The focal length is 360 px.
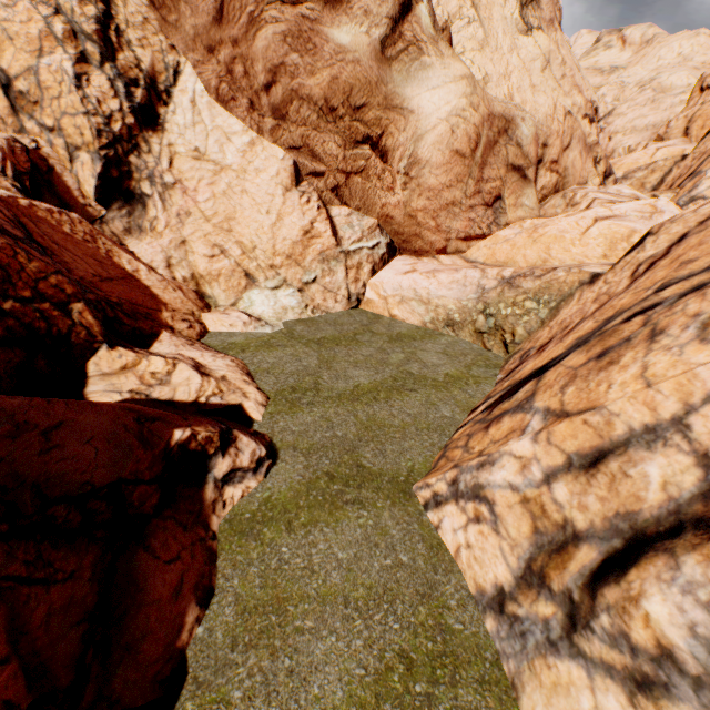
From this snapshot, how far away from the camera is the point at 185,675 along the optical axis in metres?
4.11

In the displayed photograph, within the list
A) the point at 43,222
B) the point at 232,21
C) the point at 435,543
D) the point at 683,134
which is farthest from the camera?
the point at 683,134

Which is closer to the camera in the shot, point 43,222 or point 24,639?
point 24,639

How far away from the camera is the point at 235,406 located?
838 cm

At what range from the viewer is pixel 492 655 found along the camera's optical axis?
15.4 ft

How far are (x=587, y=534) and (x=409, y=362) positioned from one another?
7539 millimetres

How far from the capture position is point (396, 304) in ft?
47.4

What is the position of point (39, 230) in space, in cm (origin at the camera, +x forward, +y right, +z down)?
(930, -827, -327)

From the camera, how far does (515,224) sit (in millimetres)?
16609

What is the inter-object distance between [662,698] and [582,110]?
2594cm

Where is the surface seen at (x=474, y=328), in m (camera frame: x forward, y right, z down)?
(13.02, 4.37, -0.96)

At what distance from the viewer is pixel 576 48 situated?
248 ft

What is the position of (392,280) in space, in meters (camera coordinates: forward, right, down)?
(14.99, 1.57, -3.16)

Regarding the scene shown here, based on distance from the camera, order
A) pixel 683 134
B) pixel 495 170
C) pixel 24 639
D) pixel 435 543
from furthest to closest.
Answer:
pixel 683 134 > pixel 495 170 > pixel 435 543 > pixel 24 639

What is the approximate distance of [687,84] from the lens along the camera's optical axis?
130ft

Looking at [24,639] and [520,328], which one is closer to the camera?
[24,639]

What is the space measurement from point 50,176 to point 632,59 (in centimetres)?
7957

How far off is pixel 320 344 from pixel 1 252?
7.68 meters

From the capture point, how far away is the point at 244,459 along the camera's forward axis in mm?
6594

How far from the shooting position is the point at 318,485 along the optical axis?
6621 mm

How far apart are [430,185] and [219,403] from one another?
12.4m

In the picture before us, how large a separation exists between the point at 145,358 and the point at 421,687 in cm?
827

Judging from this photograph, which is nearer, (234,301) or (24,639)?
(24,639)
